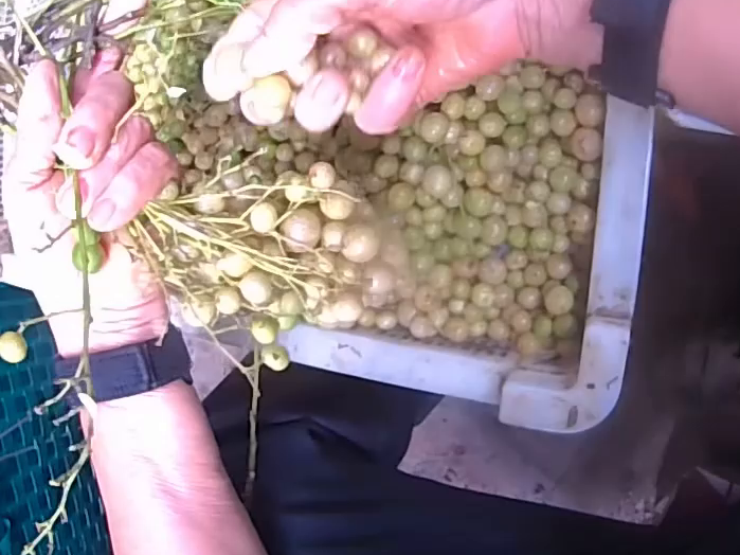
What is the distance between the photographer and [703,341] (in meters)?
0.615

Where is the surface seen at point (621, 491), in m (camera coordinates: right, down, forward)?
(0.276, 0.242, 0.661)

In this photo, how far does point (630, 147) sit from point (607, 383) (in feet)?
0.387

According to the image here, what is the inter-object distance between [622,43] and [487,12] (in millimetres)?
53

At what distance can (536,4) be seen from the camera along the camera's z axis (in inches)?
8.58

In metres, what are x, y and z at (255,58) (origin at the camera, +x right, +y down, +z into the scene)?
(-0.043, -0.080, 0.230)

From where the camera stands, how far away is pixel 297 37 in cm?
22.4

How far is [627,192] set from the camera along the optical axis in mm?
306

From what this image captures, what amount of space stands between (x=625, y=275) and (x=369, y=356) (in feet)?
0.506

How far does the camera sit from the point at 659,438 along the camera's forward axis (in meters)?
0.641

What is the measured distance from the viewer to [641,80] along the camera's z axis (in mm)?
213

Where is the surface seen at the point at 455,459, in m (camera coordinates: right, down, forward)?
(0.099, 0.216, 0.748)

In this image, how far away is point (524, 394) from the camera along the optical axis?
0.322 metres

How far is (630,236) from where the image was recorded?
311mm

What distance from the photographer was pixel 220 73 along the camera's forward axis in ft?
0.799
